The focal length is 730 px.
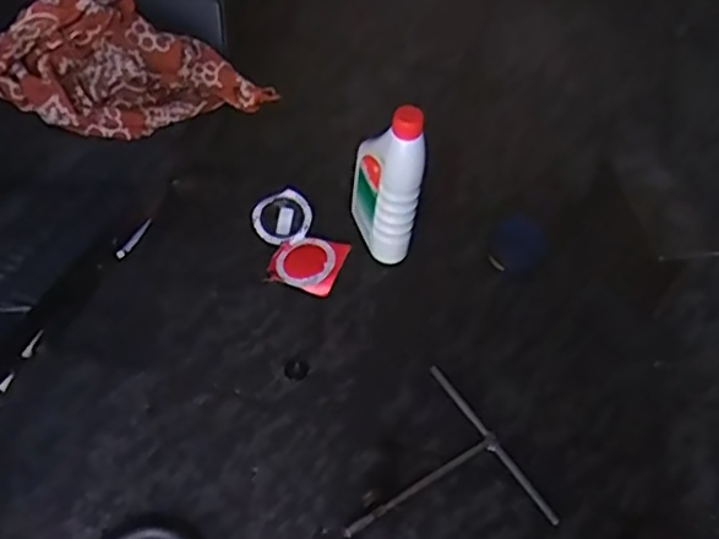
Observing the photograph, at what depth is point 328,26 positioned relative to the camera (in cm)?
109.9

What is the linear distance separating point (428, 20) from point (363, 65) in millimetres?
126

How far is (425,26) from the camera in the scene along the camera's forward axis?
1.067 metres

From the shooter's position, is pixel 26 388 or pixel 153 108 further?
pixel 26 388

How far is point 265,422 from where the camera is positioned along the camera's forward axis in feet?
2.295

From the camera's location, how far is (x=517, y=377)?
73.1 cm

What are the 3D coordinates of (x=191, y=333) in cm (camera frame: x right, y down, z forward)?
(-17.3, 6.6, 74.6)

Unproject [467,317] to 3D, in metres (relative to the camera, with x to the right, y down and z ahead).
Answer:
(0.116, 0.052, 0.780)

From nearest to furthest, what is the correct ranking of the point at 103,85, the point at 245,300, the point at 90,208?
1. the point at 90,208
2. the point at 103,85
3. the point at 245,300

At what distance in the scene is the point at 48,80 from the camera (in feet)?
1.681

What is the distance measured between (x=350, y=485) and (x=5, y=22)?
1.557 feet

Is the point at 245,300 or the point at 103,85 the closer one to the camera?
the point at 103,85

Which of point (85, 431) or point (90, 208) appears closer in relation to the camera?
point (90, 208)

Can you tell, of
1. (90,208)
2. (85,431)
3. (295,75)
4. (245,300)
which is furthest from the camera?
(295,75)

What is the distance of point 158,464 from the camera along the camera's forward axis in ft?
2.198

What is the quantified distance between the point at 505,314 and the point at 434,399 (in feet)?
0.442

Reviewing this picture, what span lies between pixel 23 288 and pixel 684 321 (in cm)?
68.1

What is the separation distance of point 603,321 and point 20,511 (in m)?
0.592

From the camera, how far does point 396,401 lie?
2.366ft

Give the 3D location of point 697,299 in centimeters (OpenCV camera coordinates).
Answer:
(36.4, 3.2, 78.1)

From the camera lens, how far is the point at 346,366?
744 mm

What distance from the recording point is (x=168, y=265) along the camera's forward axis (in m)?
0.789

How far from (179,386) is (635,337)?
470 millimetres
